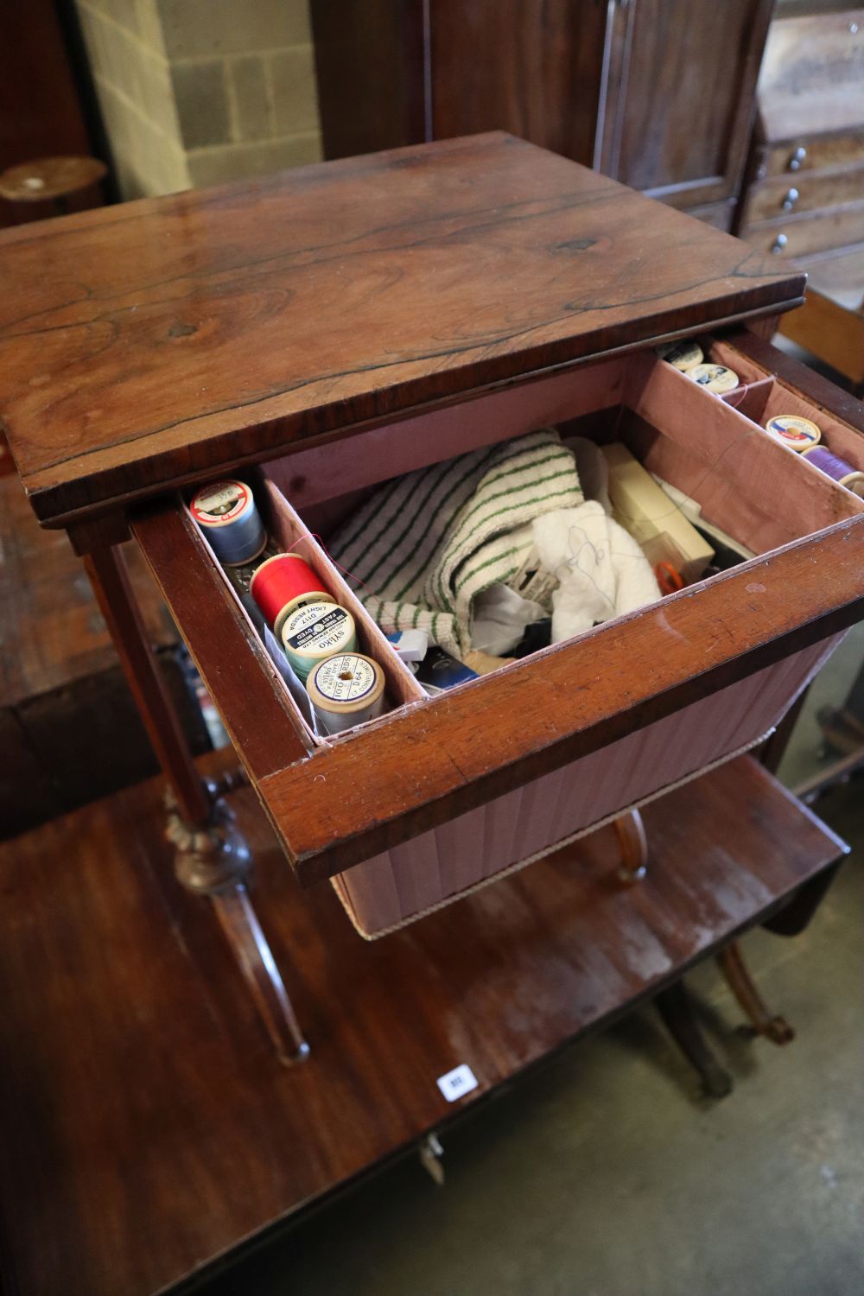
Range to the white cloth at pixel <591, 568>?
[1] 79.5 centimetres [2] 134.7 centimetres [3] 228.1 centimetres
1
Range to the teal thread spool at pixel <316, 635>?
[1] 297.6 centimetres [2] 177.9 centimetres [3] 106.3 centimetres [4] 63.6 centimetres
4
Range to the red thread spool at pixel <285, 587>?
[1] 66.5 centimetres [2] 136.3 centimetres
1
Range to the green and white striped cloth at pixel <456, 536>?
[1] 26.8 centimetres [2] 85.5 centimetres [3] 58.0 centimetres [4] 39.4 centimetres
2
